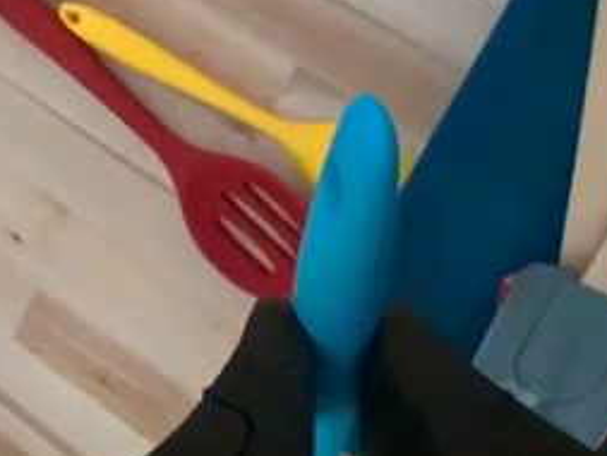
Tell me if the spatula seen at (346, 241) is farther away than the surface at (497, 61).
No.
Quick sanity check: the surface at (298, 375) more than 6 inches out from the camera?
No.
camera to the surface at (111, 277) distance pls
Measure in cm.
Relative to the camera, the surface at (111, 277) sits at a depth of 41.6 centimetres.
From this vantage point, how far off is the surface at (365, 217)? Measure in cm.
The surface at (365, 217) is at a depth of 9.0 centimetres.
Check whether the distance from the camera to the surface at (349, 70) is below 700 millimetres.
Yes.
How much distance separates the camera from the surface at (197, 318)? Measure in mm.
Along the camera's viewing axis, the surface at (197, 318) is 406 millimetres out.
